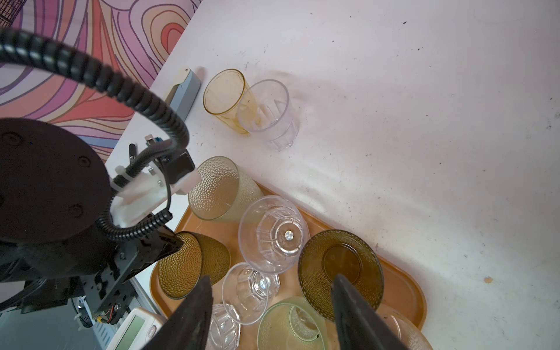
- deeper of pixel column 132, row 90 and pixel column 92, row 258: Pixel column 92, row 258.
- pixel column 464, row 188 z-depth: 245 mm.
- pixel column 360, row 215 depth (from camera): 280 mm.
- farther object (pixel column 64, row 145 | pixel column 149, row 36): Pixel column 149, row 36.
- pixel column 266, row 288 distance from viewpoint: 283 mm.
